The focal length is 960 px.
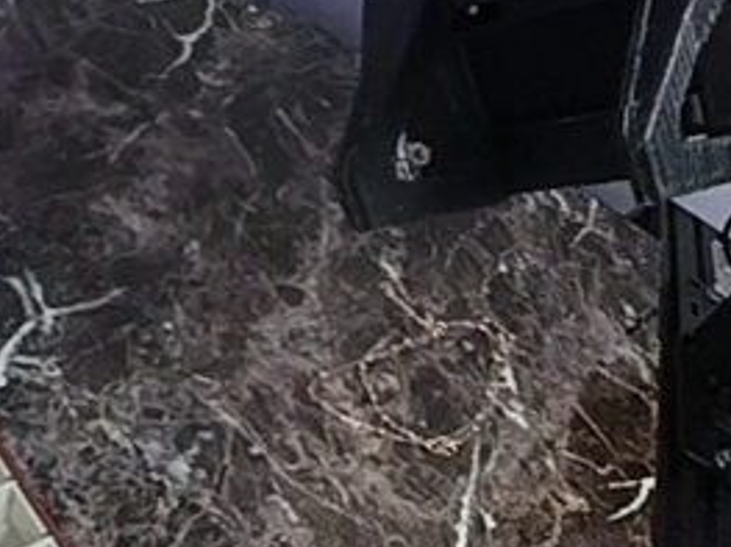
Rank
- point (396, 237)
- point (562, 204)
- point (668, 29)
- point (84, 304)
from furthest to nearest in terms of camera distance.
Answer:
point (562, 204), point (396, 237), point (84, 304), point (668, 29)

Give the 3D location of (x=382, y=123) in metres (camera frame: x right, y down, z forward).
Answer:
(0.004, -0.031, 0.195)

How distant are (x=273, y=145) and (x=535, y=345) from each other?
20.1 cm

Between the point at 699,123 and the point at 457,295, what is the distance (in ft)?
1.197

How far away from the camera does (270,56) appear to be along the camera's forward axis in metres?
0.651

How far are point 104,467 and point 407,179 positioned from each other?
0.226m

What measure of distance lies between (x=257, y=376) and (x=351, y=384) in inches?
2.04

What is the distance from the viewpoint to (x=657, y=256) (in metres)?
0.729

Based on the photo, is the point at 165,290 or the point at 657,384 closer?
the point at 165,290

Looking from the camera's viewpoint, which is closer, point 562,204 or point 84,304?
point 84,304

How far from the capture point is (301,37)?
2.277 feet

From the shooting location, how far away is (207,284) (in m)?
0.471

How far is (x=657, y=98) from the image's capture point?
174mm

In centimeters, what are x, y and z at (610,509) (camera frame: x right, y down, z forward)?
(13.4, 13.0, 50.3)

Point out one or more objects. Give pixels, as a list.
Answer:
- thin chain (440,445)

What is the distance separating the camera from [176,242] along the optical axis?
18.86 inches

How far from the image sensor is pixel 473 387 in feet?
1.696

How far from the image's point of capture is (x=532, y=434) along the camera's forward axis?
1.688 feet
